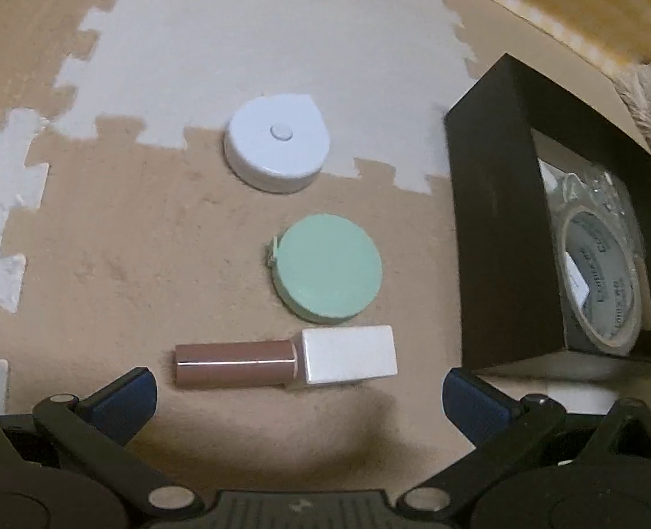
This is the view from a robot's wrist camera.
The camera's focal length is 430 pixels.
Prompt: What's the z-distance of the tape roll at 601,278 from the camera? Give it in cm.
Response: Looks like 24.5 cm.

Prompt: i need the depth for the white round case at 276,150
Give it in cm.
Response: The camera is 20.3 cm from the white round case at 276,150.

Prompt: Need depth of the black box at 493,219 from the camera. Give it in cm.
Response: 21.9 cm from the camera.

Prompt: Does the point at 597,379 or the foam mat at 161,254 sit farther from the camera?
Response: The point at 597,379 is more distant.

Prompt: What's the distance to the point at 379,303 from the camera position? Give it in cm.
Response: It's 21.4 cm away.

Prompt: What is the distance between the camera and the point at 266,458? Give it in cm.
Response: It's about 16.8 cm away.

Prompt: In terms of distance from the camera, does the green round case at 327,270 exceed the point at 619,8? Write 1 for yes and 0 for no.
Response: 0

